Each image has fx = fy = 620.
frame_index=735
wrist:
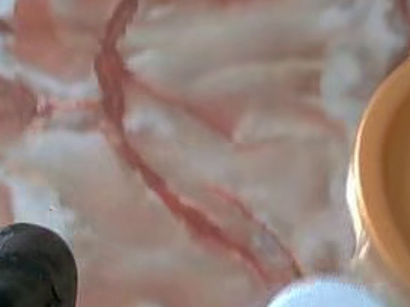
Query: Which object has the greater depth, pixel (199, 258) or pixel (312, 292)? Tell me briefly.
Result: Pixel (199, 258), I'd say.
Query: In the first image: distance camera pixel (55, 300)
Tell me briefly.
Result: The camera is 9.0 centimeters from pixel (55, 300).
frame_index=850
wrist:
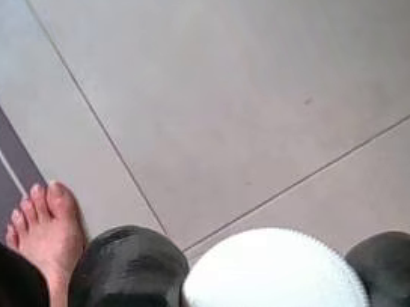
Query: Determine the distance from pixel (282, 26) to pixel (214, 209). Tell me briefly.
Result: About 20.7 centimeters.
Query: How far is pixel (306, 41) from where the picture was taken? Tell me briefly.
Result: It's roughly 66.3 centimeters from the lens.
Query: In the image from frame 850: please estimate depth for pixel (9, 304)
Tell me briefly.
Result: Depth: 42.5 centimeters.
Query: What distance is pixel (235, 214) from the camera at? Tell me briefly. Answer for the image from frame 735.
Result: That's 25.7 centimeters.
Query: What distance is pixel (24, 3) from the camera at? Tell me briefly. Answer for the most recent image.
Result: The camera is 70.1 centimeters from pixel (24, 3).
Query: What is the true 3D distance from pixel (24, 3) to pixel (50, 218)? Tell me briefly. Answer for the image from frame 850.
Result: Close to 23.8 centimeters.
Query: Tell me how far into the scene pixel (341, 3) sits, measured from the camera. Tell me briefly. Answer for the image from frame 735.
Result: Close to 31.8 centimeters.
